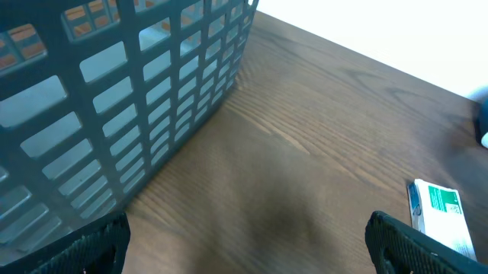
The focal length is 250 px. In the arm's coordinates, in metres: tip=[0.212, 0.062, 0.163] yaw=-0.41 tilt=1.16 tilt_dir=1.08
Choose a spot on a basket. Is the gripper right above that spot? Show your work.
Basket: at (119, 68)
Where the gripper would land: below the image
Offset right in the image ≈ -0.069 m
Offset up in the image ≈ 0.077 m
Image right, in the arm's axes = (cos(yaw), sin(yaw)) = (cos(-0.41), sin(-0.41)) = (0.917, -0.399)
Image up, in the arm's axes = (-sin(yaw), cos(yaw)) = (0.399, 0.917)
Move = offset right × image right + offset up × image up = -0.069 × (0.917, -0.399) + 0.077 × (0.399, 0.917) = (-0.033, 0.098) m
New position = tip + move = (0.212, 0.062) + (-0.033, 0.098) = (0.179, 0.160) m
Distance to move = √((-0.033)² + 0.098²) = 0.103 m
Lined up (within 0.02 m)? 0.103 ≥ 0.02, so no
